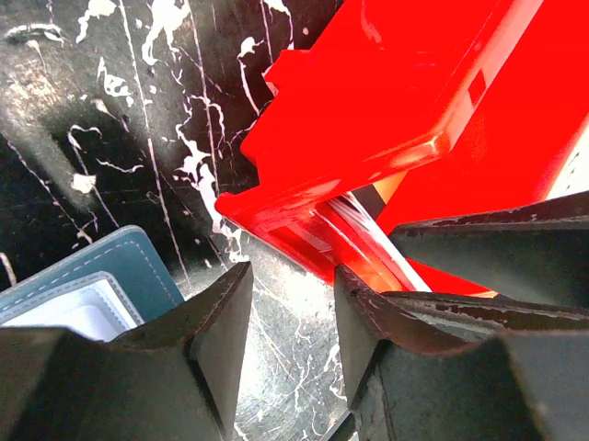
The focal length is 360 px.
Query: distance from camera to the spot at (37, 144)?
Result: 96 mm or so.
Query: Which of the two, the spot at (553, 101) or the spot at (362, 122), is further from the camera?
Result: That's the spot at (553, 101).
Query: Which one is closer to the lens, the spot at (315, 227) or the spot at (196, 338), in this image?
Result: The spot at (196, 338).
